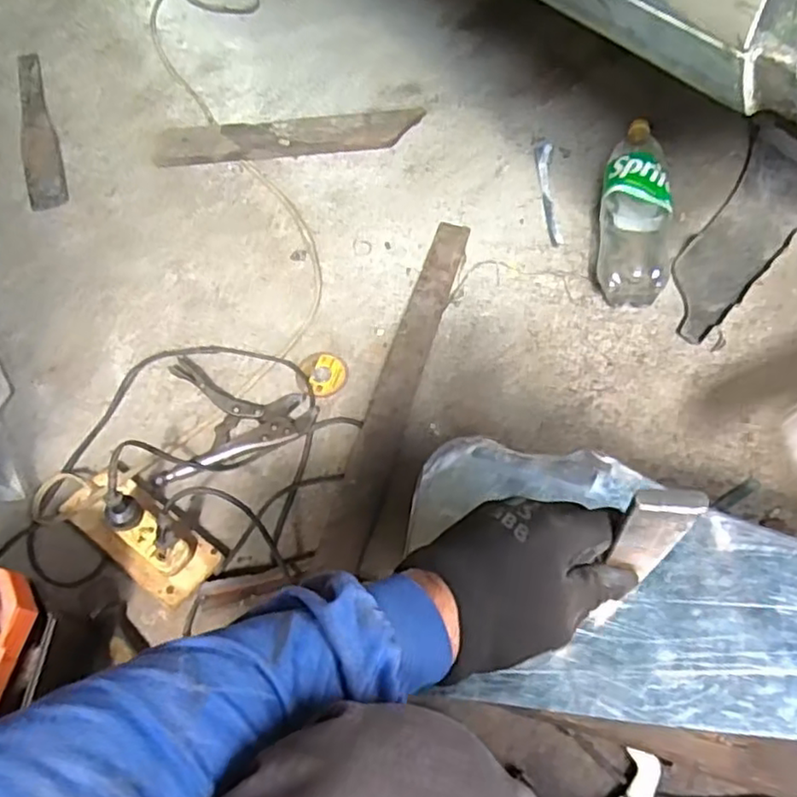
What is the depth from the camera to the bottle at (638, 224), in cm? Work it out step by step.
Edges: (640, 118), (629, 306)
Physical size parallel to the image plane ≈ 27.5 cm
Size in the image = √((640 - 629)² + (306 - 118)²) = 188 px
Focal length ≈ 660 px
Depth = focal length × physical size / size in the image = 660 × 27.5 / 188 = 96.5 cm
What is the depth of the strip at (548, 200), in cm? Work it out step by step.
Edges: (543, 141), (553, 247)
Physical size parallel to the image plane ≈ 16.6 cm
Size in the image = √((553 - 543)² + (247 - 141)²) = 106 px
Depth = focal length × physical size / size in the image = 660 × 16.6 / 106 = 103.4 cm
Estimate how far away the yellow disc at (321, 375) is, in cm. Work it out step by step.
Edges: (313, 353), (334, 395)
Physical size parallel to the image plane ≈ 6.3 cm
Size in the image = √((334 - 313)² + (395 - 353)²) = 47 px
Depth = focal length × physical size / size in the image = 660 × 6.3 / 47 = 88.5 cm
